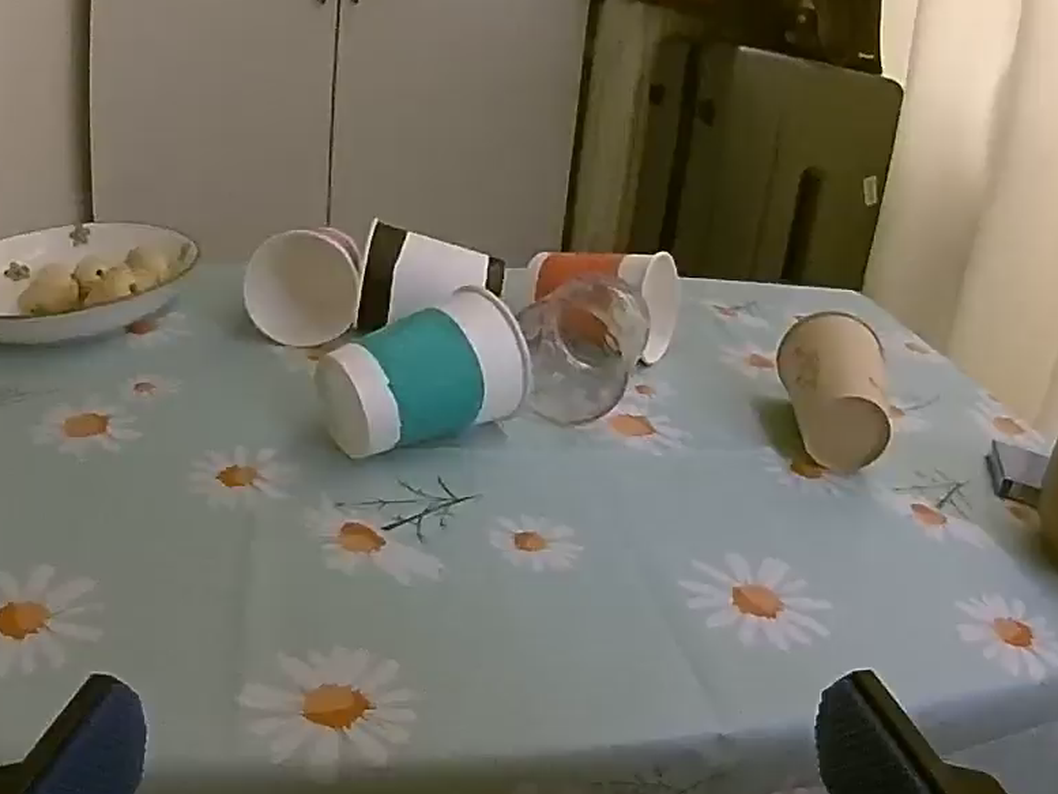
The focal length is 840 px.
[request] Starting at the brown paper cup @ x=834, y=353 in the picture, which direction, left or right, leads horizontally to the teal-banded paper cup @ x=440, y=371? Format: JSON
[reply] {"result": "left"}
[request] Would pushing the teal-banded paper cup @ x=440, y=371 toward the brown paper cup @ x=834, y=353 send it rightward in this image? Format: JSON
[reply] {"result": "yes"}
